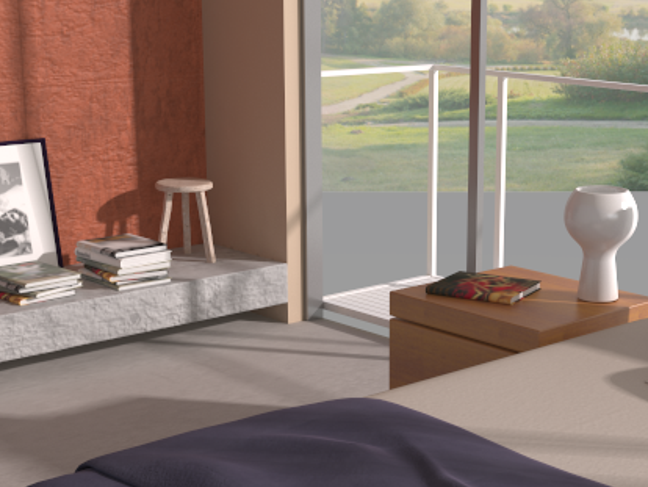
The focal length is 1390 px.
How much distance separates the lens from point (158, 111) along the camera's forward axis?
623 cm

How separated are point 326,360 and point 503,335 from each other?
66.1 inches

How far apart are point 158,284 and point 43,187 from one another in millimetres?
645

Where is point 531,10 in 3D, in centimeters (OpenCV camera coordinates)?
(338, -381, 2257)

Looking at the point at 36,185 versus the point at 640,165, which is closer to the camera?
the point at 36,185

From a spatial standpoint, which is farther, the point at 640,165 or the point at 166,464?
the point at 640,165

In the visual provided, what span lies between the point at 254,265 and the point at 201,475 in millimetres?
3370

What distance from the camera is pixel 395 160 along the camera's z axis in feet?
75.7

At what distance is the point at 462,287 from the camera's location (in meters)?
4.27

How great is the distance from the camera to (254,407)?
197 inches

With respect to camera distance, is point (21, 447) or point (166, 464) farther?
point (21, 447)

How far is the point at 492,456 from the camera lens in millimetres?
2834

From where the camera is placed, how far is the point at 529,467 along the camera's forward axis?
9.13 feet

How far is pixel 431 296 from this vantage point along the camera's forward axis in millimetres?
4261

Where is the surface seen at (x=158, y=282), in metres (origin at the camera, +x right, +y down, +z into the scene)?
(-0.66, 0.16, 5.71)

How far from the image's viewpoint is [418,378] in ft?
14.1

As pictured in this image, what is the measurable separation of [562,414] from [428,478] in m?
0.59

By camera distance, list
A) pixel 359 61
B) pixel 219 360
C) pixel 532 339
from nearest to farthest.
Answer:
pixel 532 339, pixel 219 360, pixel 359 61

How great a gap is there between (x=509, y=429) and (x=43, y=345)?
8.99 ft

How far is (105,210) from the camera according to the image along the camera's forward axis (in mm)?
6135

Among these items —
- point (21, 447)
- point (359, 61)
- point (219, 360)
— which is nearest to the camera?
point (21, 447)

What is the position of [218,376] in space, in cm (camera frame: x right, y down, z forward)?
(-40, 51, 538)

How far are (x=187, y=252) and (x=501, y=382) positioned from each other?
10.1ft
